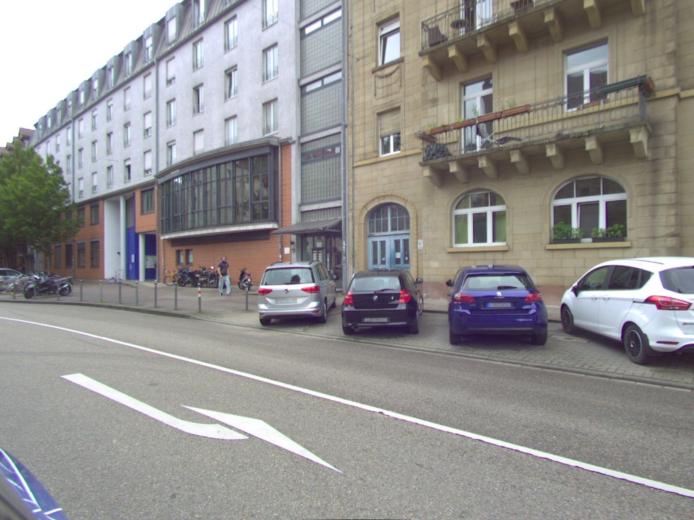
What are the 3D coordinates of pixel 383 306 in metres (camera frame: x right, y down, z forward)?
(0.76, 0.93, 8.99)

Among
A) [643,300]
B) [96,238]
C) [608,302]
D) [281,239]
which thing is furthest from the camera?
[96,238]

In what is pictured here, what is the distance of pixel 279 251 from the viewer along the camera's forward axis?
21.8 metres

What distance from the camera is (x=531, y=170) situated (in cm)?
1289

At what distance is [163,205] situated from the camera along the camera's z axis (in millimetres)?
29194

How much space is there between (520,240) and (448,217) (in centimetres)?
264

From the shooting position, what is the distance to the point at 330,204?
19.7m

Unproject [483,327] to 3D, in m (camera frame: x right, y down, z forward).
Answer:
(2.39, 1.14, 7.48)

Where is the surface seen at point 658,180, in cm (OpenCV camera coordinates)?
(792, -197, 1074)

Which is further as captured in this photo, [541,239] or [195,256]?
[195,256]

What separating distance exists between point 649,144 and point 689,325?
23.3ft

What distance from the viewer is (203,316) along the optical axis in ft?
45.1

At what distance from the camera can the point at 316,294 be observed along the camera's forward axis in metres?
11.0

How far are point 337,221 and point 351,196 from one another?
1224mm

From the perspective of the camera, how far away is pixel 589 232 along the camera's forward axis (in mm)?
12070

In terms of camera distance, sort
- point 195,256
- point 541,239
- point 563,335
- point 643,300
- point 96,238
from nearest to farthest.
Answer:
point 643,300, point 563,335, point 541,239, point 195,256, point 96,238

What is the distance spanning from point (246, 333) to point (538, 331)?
22.1 feet

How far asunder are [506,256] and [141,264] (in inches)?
1129

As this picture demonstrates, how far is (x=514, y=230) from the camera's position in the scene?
13258mm

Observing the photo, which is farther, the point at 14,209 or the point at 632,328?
the point at 14,209

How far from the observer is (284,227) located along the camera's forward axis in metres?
21.4

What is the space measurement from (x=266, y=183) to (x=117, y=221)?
64.4ft

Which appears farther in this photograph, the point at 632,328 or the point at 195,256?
the point at 195,256
